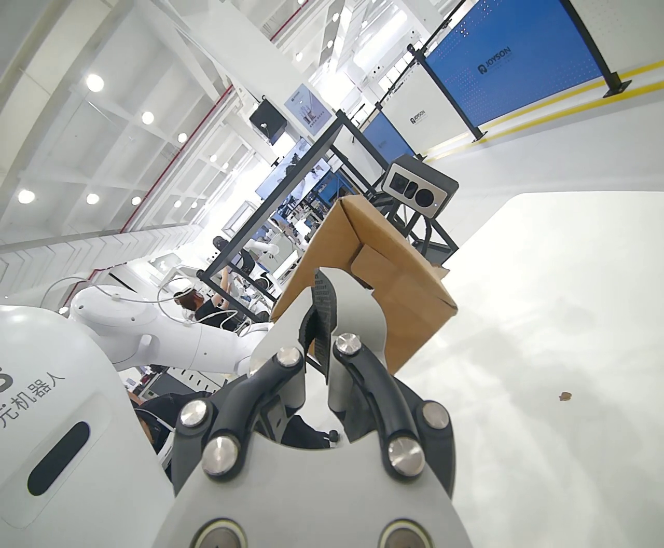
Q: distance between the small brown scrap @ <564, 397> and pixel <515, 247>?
~319 mm
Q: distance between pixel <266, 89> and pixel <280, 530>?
~4543 mm
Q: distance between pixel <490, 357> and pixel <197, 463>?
~460 mm
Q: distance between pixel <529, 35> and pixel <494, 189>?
~1164 mm
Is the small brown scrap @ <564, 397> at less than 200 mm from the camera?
no
